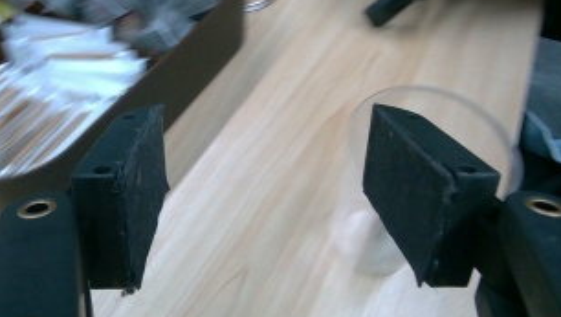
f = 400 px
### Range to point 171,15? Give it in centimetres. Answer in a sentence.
The distance between the lens and point 171,15 is 26.3 centimeters.

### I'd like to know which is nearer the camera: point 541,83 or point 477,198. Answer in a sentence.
Between point 541,83 and point 477,198, the one closer to the camera is point 477,198.

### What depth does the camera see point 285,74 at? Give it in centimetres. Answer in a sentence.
The image puts point 285,74 at a depth of 32.4 centimeters.

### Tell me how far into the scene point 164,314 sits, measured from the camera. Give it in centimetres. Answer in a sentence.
The depth of point 164,314 is 21.0 centimeters.

